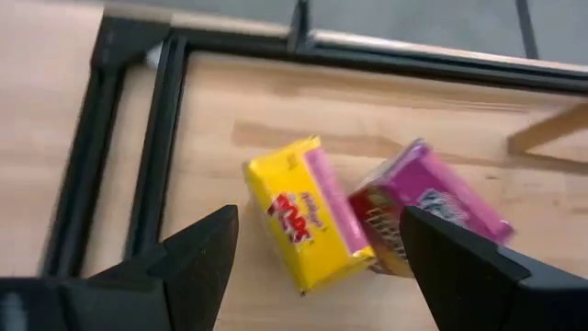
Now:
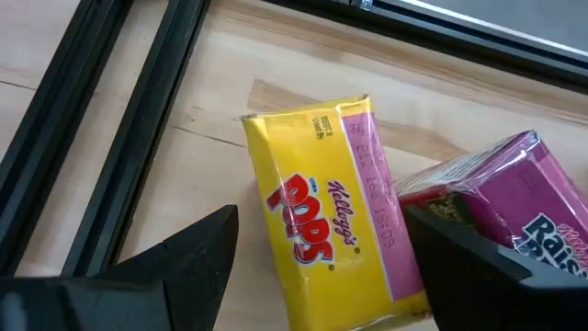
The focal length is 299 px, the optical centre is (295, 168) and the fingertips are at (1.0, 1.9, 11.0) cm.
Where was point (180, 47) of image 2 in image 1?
[171, 108]
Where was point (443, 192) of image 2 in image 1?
[371, 186]
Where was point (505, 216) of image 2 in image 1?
[408, 194]
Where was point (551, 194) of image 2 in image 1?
[432, 176]
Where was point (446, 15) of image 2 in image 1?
[373, 46]
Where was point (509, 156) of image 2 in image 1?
[406, 158]
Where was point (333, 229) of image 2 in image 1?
[309, 220]
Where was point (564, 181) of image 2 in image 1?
[442, 165]
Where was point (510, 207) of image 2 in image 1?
[410, 188]
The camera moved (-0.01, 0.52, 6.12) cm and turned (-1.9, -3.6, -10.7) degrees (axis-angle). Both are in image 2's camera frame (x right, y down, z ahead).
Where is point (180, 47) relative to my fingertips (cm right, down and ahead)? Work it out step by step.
Match in image 1: (171, 108)
Lens distortion: small
Without the rotation = (171, 108) rotated by (1.9, 3.6, 10.7) degrees = (205, 79)
Parallax in y = 79 - 47 = 32 px
Pixels from centre = 79 - 168 = -89 px
Depth = (focal length * move down - pixels from centre * move ahead) / parallax = (299 * 0.52 - (-89) * 6.12) / 32 = (155.48 - (-544.68)) / 32 = 700.16 / 32 = 21.9 cm
Right of the camera = (x - centre x) * depth / focal length = (180 - 295) * 21.9 / 299 = -8.4 cm
Down from the camera = (y - centre y) * depth / focal length = (47 - 168) * 21.9 / 299 = -8.9 cm
Offset = (right, down, depth) - fingertips = (-8.4, -8.9, 21.9) - (1.0, 1.9, 11.0) = (-9.4, -10.8, 10.9) cm
Between the fingers? no
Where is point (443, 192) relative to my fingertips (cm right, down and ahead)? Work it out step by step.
Match in image 1: (371, 186)
Lens distortion: small
Without the rotation = (371, 186) rotated by (1.9, 3.6, 10.7) degrees = (387, 192)
Parallax in x = 387 - 443 = -56 px
Pixels from centre = 387 - 295 = 92 px
Depth = (focal length * move right - pixels from centre * move ahead) / parallax = (299 * (-0.01) - 92 * 6.12) / (-56) = (-2.99 - 563.04) / (-56) = -566.03 / (-56) = 10.1 cm
Right of the camera = (x - centre x) * depth / focal length = (443 - 295) * 10.1 / 299 = 5.0 cm
Down from the camera = (y - centre y) * depth / focal length = (192 - 168) * 10.1 / 299 = 0.8 cm
Offset = (right, down, depth) - fingertips = (5.0, 0.8, 10.1) - (1.0, 1.9, 11.0) = (4.0, -1.1, -0.9) cm
Between the fingers? maybe
